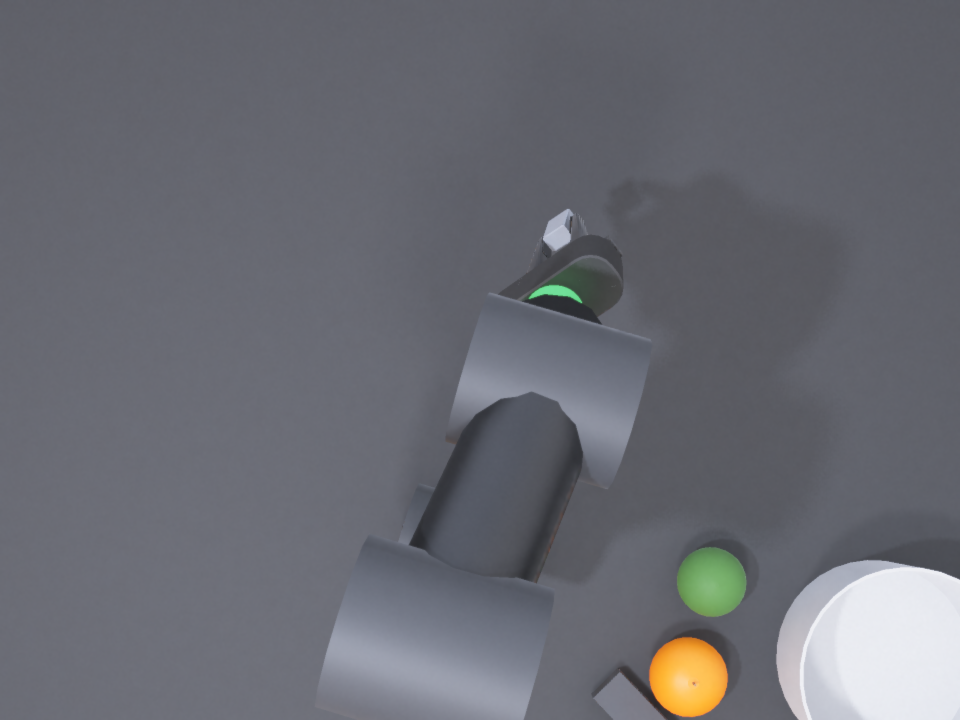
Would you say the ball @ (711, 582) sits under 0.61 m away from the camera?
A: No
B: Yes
A: No

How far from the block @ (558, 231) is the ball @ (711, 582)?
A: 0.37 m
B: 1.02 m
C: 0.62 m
A: 0.37 m

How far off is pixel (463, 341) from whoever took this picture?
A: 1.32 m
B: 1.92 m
A: 1.32 m

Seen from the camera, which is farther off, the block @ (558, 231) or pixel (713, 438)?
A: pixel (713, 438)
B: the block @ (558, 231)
A: pixel (713, 438)

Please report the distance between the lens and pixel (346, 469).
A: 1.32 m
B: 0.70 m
A: 1.32 m

